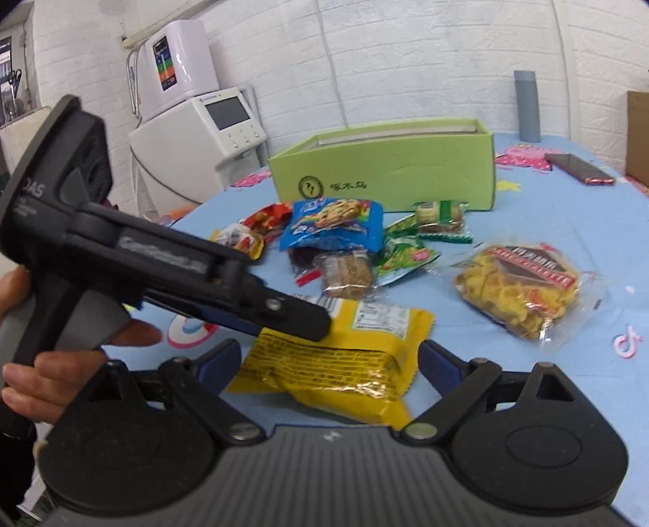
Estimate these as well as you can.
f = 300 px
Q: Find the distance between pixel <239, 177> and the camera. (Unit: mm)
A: 914 mm
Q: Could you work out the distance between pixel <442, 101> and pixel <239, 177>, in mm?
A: 662 mm
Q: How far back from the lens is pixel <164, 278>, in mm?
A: 91 mm
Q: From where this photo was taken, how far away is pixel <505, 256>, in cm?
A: 20.0 cm
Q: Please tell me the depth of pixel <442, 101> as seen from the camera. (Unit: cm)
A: 69.3 cm
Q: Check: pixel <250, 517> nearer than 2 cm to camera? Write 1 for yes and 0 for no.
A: 0
